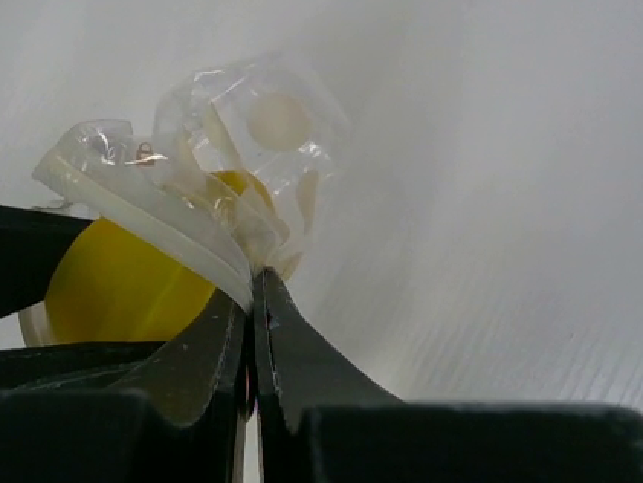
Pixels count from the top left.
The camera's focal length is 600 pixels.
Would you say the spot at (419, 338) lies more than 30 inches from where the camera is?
No.
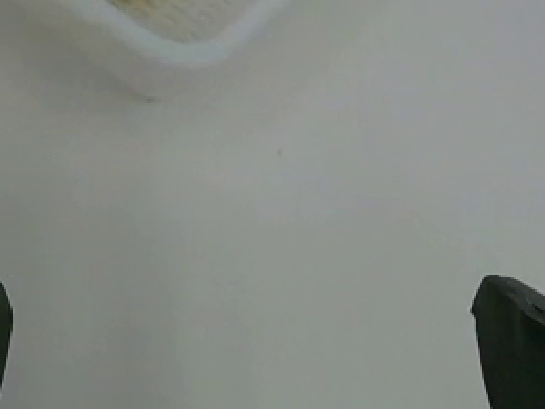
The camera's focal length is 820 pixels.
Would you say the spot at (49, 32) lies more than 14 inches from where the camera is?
Yes.
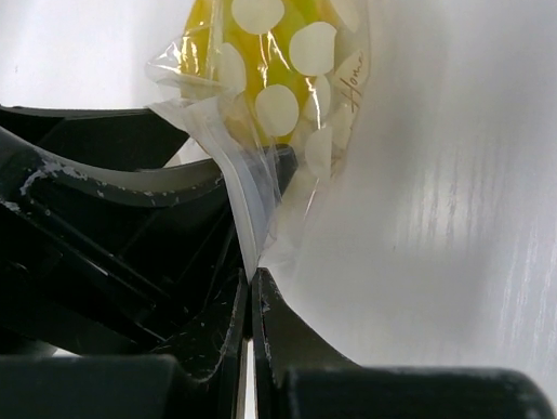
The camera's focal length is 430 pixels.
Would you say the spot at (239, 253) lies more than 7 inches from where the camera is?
No.
